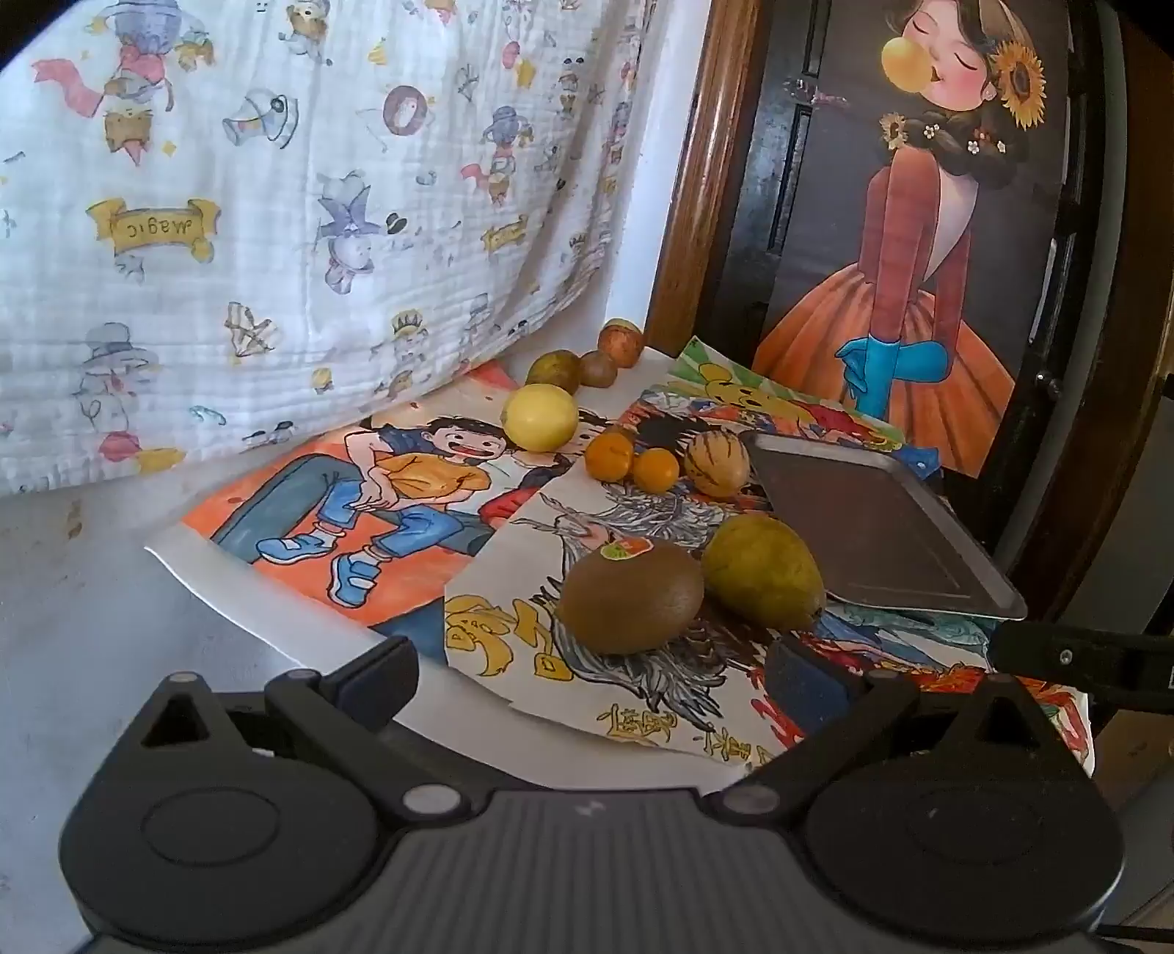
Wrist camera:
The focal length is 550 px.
To stretch a string straight from the camera to one object, which needs the shorter string, the kiwi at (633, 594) or the striped melon?
A. the kiwi B. the striped melon
Answer: A.
Would a person facing the camera need to reach to their left to get the metal tray at (886, 544)?
A. no B. yes
Answer: B.
If the rule is 'grab the striped melon unless it is closer to the camera than the kiwi', should the striped melon be grabbed?
A. no B. yes
Answer: B.
